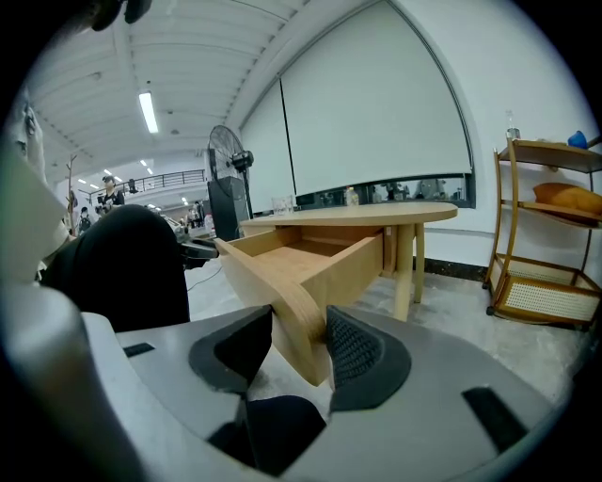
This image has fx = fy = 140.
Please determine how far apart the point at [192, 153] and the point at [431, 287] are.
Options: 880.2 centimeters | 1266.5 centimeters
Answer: 880.2 centimeters
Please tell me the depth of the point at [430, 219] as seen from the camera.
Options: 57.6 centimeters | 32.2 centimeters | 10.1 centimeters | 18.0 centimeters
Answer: 18.0 centimeters
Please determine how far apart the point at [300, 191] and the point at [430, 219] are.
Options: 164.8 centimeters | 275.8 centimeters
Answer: 164.8 centimeters
